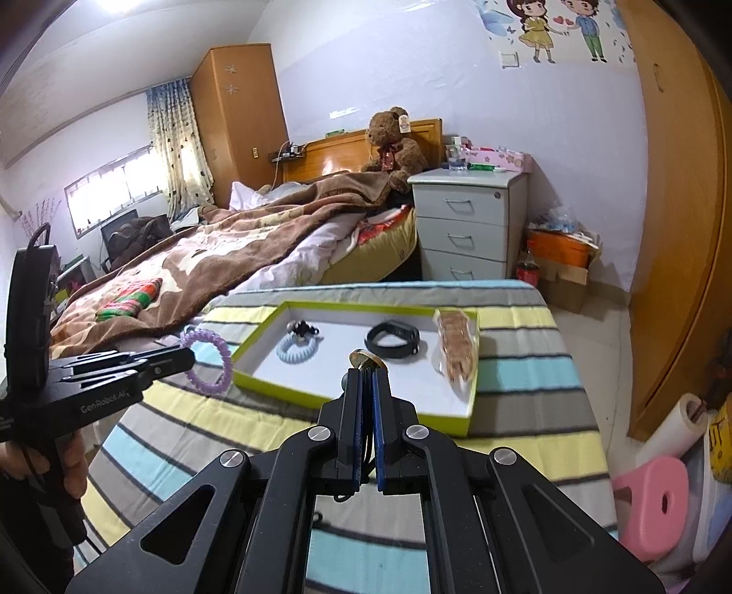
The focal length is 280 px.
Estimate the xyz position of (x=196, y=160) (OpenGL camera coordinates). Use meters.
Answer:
(-1.640, 1.443, -2.126)

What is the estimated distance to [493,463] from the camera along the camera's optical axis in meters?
0.061

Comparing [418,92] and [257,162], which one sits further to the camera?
[257,162]

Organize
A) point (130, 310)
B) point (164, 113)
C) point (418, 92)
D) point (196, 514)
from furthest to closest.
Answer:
point (164, 113), point (418, 92), point (130, 310), point (196, 514)

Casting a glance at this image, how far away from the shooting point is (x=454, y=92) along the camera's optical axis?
1081 mm

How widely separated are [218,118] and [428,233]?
2.010 m

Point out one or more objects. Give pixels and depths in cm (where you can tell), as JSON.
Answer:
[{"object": "brass pendant", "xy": [366, 359], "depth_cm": 13.0}, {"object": "pink stool", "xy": [649, 502]}, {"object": "tray", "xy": [274, 390], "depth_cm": 28.2}]

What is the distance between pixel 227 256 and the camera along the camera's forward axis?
0.932 metres

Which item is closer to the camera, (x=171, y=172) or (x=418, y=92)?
(x=418, y=92)

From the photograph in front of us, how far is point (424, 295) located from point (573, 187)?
1.144 meters

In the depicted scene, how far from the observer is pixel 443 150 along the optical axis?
1239 mm

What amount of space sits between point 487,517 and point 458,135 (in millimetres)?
1557

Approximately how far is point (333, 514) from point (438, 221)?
3.459 feet

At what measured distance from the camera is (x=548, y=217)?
1054 millimetres

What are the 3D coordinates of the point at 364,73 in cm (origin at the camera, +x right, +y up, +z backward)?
(0.3, 148.5, -133.5)

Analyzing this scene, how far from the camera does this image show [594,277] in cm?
105.5

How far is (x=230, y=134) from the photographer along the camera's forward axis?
5.729ft

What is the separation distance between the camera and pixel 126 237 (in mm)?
1720
